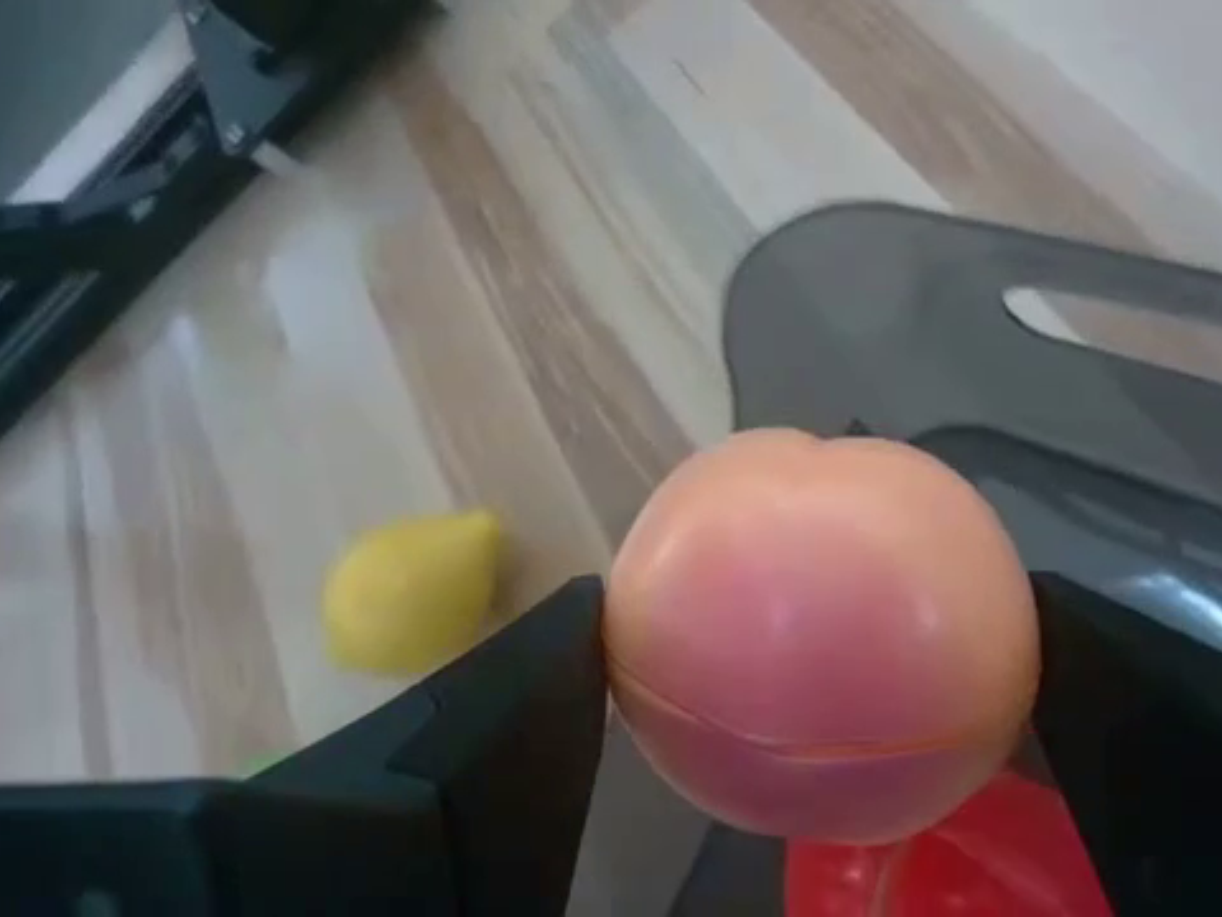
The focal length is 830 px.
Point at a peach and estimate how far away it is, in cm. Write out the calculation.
Position in the image: (823, 668)
Opposite edges: (605, 612), (1038, 663)
Size in pixels = sqrt((1038 - 605)**2 + (663 - 612)**2) = 436 px
True size ~ 4.8 cm
Distance = focal length * true size / size in pixels = 830 * 4.8 / 436 = 9.1 cm
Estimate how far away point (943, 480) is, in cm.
9.5
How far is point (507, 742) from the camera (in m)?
0.069
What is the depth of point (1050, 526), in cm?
18.6
